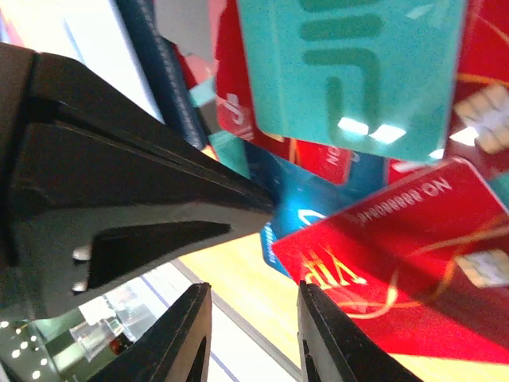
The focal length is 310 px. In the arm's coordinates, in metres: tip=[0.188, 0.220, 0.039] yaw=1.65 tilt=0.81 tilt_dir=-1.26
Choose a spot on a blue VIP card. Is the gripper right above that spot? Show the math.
Blue VIP card: at (305, 198)
Going straight down, the gripper lands at: (313, 249)
Error right in the picture ~ -0.005 m
Error up in the picture ~ 0.020 m
Picture right, in the arm's axes = (cos(yaw), sin(yaw)) = (cos(1.65), sin(1.65)) = (-0.079, 0.997)
Picture up, in the arm's axes = (-sin(yaw), cos(yaw)) = (-0.997, -0.079)
Move = error right * picture right + error up * picture up = -0.005 * (-0.079, 0.997) + 0.020 * (-0.997, -0.079) = (-0.020, -0.007) m
Goal = tip + move = (0.188, 0.220) + (-0.020, -0.007) = (0.168, 0.213) m
Length of the move = sqrt((-0.020)**2 + (-0.007)**2) = 0.021 m
Lined up (within 0.02 m)? 0.021 >= 0.02, so no
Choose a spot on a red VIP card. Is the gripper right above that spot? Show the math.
Red VIP card: at (412, 260)
Going straight down, the gripper lands at: (313, 249)
Error right in the picture ~ 0.031 m
Error up in the picture ~ 0.020 m (measured in the arm's xy plane; from this camera angle, the point appears below the landing spot)
Picture right, in the arm's axes = (cos(yaw), sin(yaw)) = (cos(1.65), sin(1.65)) = (-0.079, 0.997)
Picture up, in the arm's axes = (-sin(yaw), cos(yaw)) = (-0.997, -0.079)
Move = error right * picture right + error up * picture up = 0.031 * (-0.079, 0.997) + 0.020 * (-0.997, -0.079) = (-0.022, 0.029) m
Goal = tip + move = (0.188, 0.220) + (-0.022, 0.029) = (0.166, 0.249) m
Length of the move = sqrt((-0.022)**2 + 0.029**2) = 0.036 m
Lined up (within 0.02 m)? 0.036 >= 0.02, so no
